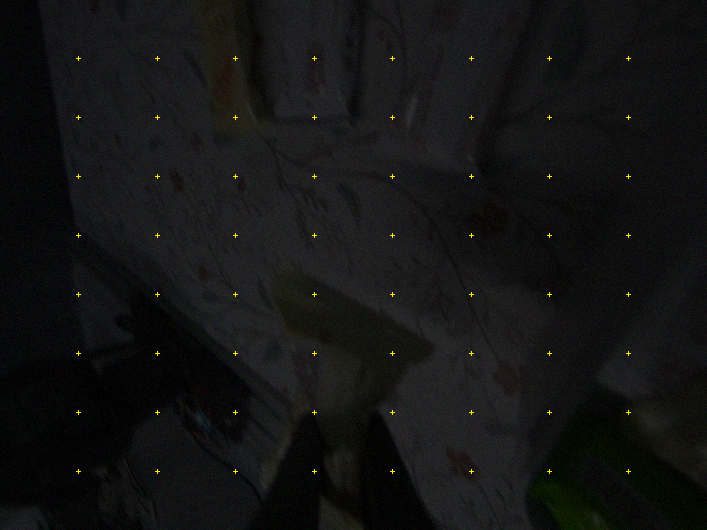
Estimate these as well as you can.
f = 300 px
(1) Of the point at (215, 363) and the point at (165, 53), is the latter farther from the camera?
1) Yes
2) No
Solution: 2)
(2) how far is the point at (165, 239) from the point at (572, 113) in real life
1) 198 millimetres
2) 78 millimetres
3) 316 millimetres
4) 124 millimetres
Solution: 3)
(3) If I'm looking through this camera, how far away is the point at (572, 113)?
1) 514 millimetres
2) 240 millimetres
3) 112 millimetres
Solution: 3)
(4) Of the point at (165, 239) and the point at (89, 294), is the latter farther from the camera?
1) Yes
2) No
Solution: 1)
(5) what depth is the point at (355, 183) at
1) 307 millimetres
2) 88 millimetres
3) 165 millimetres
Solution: 3)
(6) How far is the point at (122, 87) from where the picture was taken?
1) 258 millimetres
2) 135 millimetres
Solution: 1)
